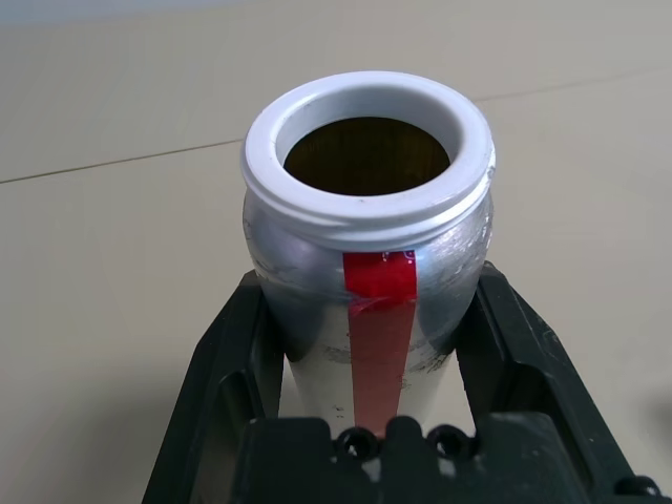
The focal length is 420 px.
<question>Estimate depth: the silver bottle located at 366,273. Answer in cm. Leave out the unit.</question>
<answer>7.1</answer>
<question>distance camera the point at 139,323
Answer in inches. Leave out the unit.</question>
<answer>8.6</answer>
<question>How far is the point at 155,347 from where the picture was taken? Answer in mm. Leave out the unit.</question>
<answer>212</answer>
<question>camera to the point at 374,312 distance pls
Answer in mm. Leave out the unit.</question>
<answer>76</answer>
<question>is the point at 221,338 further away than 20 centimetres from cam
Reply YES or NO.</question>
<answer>NO</answer>
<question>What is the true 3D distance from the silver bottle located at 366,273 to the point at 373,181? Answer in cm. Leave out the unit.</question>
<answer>4.0</answer>
